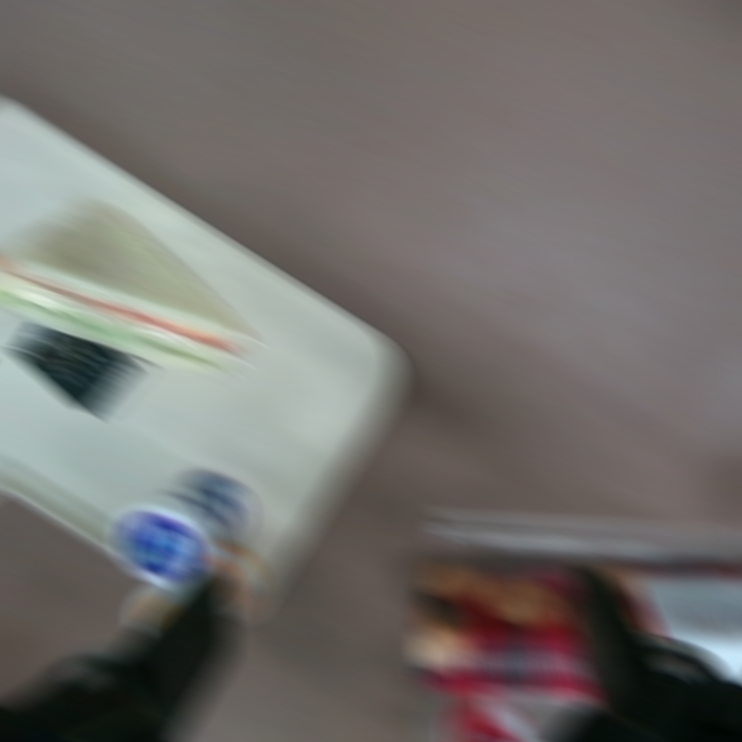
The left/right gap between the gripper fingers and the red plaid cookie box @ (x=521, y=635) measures 2.2 inches to the right.
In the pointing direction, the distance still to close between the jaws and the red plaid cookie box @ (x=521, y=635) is 7.5 inches.
